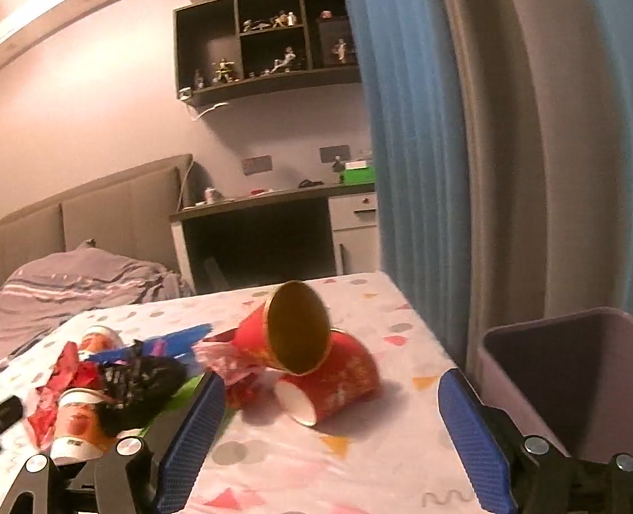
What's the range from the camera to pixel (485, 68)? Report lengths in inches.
The camera sees pixel (485, 68) at a depth of 16.0 in.
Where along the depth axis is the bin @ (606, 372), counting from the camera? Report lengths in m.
The range from the camera to the bin @ (606, 372) is 0.309 m.
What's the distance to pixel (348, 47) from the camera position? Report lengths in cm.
In camera coordinates, pixel (348, 47) has a depth of 164.2 cm.
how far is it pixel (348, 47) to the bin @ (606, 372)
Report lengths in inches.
The distance of pixel (348, 47) from the bin @ (606, 372) is about 73.6 in.
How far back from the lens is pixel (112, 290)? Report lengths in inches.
Pixel (112, 290) lies at roughly 54.1 in from the camera.
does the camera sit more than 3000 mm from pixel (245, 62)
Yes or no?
no
